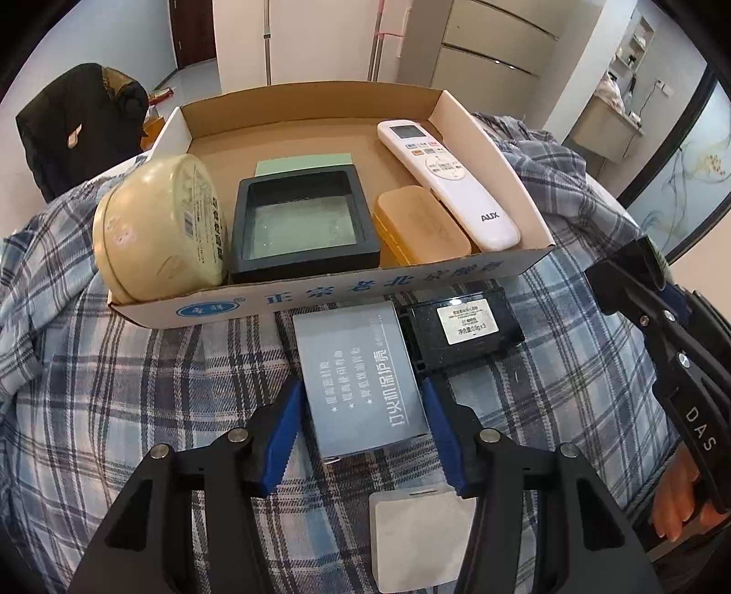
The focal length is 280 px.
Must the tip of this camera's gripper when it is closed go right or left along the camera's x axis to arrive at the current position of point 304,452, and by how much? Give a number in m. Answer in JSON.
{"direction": "left", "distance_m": 0.028}

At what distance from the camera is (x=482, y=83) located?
2.734ft

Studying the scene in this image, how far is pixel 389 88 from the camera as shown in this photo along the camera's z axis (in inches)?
7.54

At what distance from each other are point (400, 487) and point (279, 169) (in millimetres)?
209

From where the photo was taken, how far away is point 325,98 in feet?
0.622

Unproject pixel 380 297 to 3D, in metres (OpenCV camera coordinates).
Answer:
(0.008, -0.006, 0.151)

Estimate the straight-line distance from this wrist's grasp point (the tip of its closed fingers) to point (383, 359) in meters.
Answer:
0.019

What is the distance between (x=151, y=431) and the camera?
0.342 feet

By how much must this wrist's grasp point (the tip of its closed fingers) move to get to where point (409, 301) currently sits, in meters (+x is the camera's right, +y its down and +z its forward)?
(0.024, -0.038, 0.023)

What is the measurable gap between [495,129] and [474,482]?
1.233ft

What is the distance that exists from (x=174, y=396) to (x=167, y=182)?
102 millimetres

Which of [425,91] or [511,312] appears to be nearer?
[511,312]

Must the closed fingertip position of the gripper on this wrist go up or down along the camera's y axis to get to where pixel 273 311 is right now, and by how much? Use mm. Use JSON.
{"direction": "up", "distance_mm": 33}

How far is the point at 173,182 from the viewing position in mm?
81

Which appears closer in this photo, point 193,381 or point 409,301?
point 193,381

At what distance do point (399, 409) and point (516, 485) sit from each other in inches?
2.46

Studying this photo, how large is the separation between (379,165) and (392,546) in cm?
23.3

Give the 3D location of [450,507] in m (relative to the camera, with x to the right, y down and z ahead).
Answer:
(0.035, 0.083, 0.092)

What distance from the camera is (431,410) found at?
4.07 inches

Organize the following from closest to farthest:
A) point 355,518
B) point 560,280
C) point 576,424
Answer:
point 355,518
point 576,424
point 560,280

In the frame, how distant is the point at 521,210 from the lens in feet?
0.519

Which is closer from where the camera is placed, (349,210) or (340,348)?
(340,348)

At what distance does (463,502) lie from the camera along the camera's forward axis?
9.3 cm

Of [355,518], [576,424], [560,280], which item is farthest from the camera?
[560,280]

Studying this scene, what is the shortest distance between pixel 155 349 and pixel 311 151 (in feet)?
0.579

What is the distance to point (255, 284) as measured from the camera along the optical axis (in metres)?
0.104

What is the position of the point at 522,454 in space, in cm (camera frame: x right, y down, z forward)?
(4.6, 4.3, 6.6)
